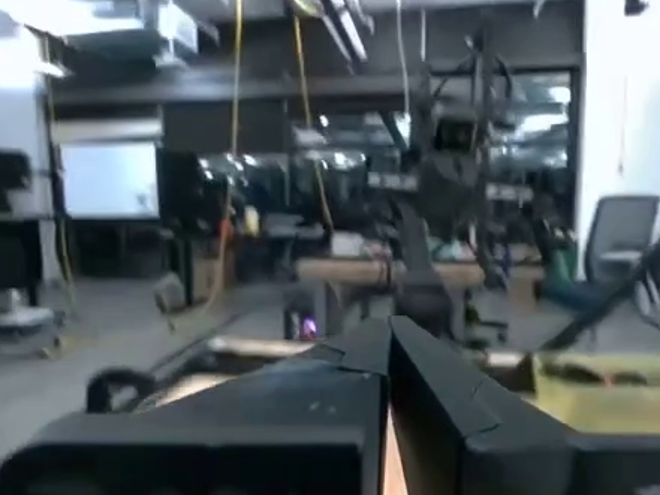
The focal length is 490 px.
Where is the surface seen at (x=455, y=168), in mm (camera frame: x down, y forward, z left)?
(-78, 479, -125)

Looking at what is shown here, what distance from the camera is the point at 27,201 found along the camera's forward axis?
4159 millimetres

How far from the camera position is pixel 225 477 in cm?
3.5

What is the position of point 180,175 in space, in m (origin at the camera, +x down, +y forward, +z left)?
(-0.660, 4.503, 1.376)

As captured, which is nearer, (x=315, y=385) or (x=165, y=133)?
(x=315, y=385)

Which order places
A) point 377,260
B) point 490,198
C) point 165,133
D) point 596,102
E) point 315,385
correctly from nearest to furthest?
1. point 315,385
2. point 490,198
3. point 377,260
4. point 596,102
5. point 165,133

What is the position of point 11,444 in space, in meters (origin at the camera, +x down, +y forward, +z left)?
(0.864, 2.116, 1.394)

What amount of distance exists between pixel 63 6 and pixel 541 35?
4133 mm

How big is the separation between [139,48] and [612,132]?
14.078 ft

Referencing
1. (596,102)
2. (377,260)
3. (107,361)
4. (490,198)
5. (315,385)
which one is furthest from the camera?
(596,102)

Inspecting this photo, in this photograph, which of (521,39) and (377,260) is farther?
(521,39)

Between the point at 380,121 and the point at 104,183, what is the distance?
8.649 ft

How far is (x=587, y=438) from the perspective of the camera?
0.115ft

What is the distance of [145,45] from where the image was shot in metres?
4.503

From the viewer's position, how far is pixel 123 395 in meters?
0.669

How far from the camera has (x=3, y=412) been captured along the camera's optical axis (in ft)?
7.983

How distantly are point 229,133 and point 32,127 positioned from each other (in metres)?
1.823

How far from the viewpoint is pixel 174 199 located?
4500mm

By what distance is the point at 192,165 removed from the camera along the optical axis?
14.772 feet

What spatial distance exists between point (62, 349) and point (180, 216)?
1.563m

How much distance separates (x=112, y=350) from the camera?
3275 mm

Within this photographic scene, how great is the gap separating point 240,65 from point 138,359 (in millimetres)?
2818

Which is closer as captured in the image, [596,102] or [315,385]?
[315,385]
